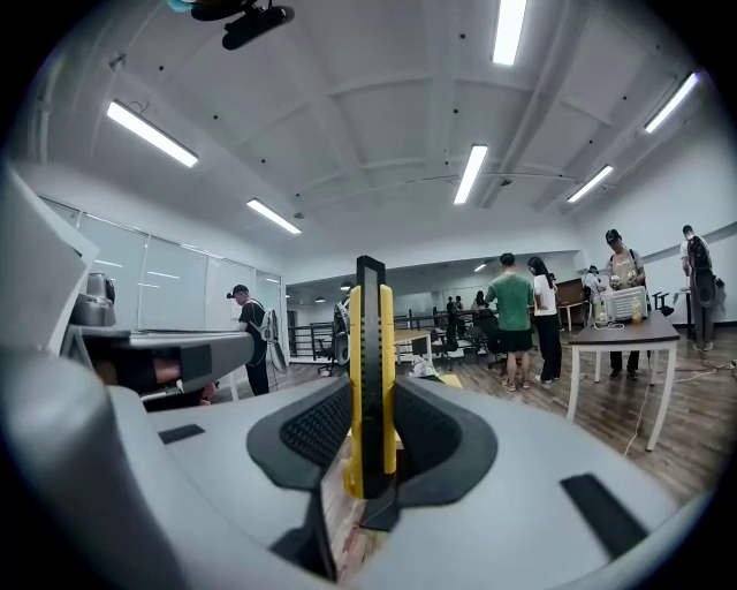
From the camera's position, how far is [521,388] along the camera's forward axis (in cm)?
158.9

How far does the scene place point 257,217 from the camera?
3128mm

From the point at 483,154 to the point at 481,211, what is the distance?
7.987 ft

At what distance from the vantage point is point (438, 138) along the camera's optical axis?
205.4 cm

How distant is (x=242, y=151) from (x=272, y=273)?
8.716 ft

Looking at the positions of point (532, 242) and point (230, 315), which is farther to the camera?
point (532, 242)

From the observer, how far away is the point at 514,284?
1715mm

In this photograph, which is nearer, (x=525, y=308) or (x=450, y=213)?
(x=525, y=308)

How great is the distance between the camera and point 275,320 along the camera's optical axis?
2054 millimetres

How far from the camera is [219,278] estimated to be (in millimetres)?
2460

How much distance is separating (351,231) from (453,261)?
8.031 feet

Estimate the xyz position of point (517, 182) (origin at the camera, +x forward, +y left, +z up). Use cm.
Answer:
(271.1, -303.8, 238.0)

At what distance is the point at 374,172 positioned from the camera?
2.82m

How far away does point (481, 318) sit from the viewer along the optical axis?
2802mm

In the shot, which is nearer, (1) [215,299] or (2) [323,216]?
(1) [215,299]

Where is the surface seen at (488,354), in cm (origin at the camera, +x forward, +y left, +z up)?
(308.7, -231.9, -121.0)

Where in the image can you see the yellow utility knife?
(370, 369)

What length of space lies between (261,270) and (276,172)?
2064mm
